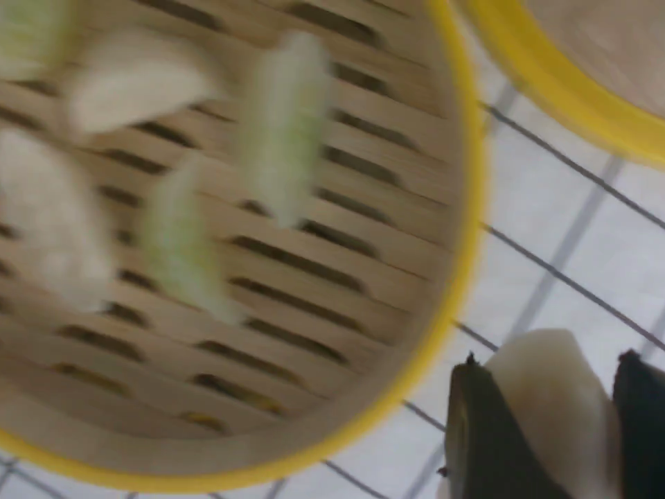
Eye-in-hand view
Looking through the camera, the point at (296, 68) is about 231 mm away.
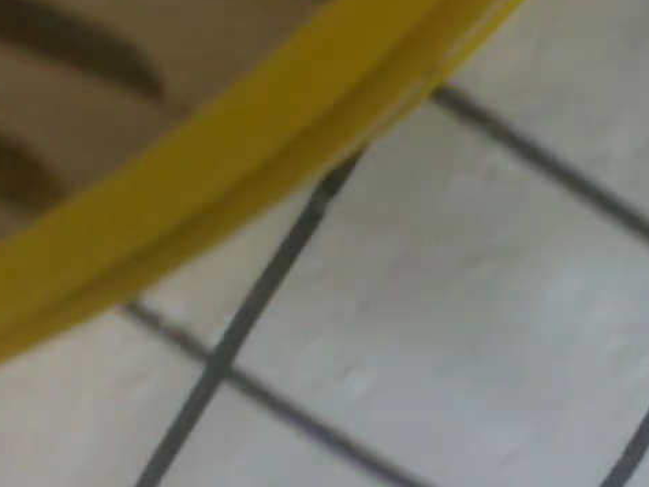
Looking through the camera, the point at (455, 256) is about 152 mm away.
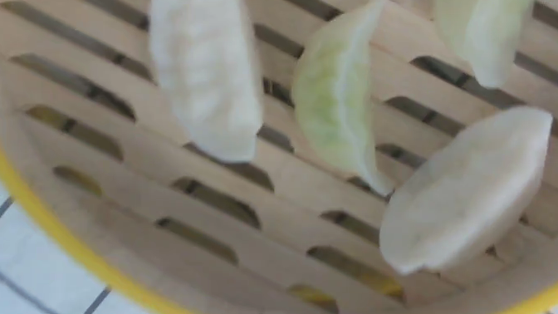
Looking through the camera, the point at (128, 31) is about 247 mm away.
